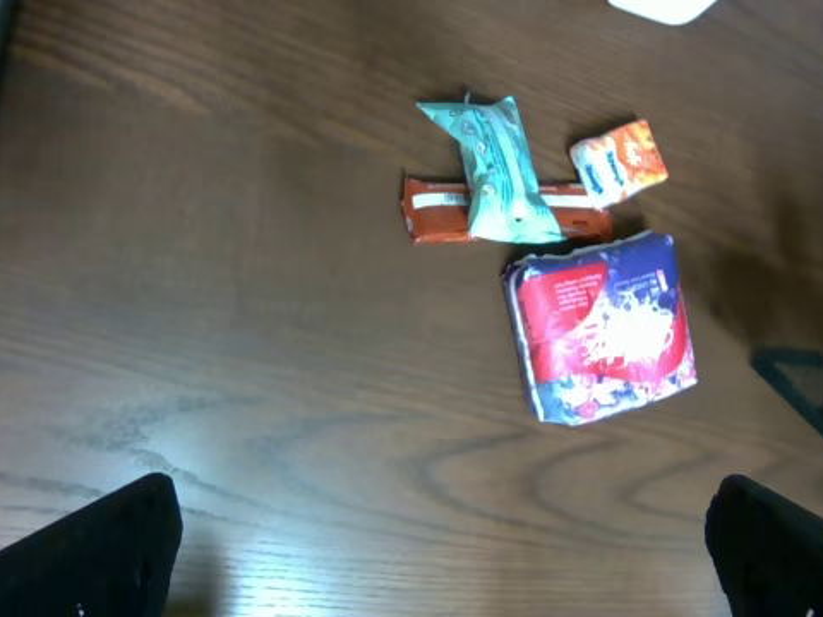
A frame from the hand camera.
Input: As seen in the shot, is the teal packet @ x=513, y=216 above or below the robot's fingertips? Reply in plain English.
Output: The teal packet @ x=513, y=216 appears above the robot's fingertips in the shot.
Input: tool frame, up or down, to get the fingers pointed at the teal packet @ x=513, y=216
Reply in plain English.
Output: In the gripper frame, pointing straight at the teal packet @ x=513, y=216 requires the gripper to move down.
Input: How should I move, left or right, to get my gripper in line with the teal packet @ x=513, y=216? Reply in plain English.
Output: To bring the tool in line with the teal packet, nudge it right.
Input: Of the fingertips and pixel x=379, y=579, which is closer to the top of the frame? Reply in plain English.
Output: The fingertips are nearer the top of the frame than pixel x=379, y=579.
